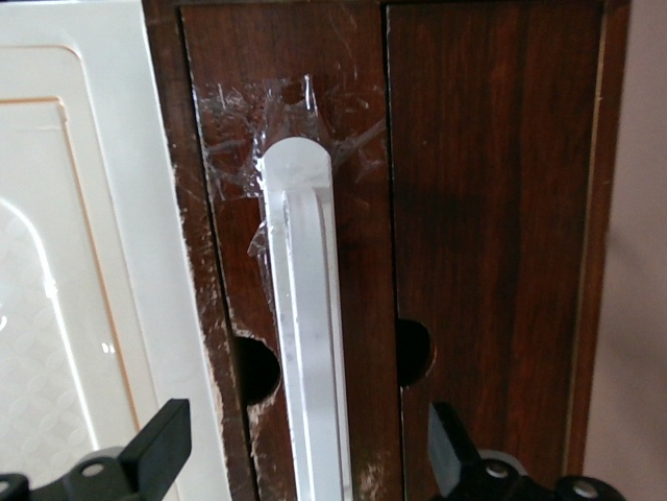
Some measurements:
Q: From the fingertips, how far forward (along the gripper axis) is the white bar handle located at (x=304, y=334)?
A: 1.9cm
